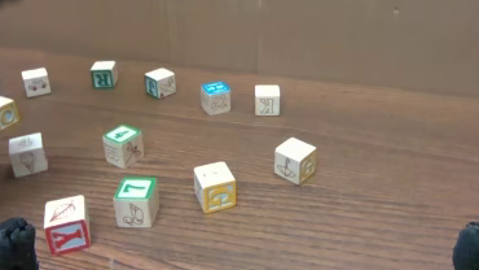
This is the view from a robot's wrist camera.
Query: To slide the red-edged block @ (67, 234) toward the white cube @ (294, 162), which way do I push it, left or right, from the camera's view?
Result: right
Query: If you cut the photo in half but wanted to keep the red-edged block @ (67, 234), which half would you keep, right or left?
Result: left
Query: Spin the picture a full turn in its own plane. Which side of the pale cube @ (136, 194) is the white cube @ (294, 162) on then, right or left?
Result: right
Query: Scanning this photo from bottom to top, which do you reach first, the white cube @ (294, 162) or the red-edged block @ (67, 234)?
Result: the red-edged block
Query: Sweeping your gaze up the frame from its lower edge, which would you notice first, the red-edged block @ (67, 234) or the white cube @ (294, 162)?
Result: the red-edged block
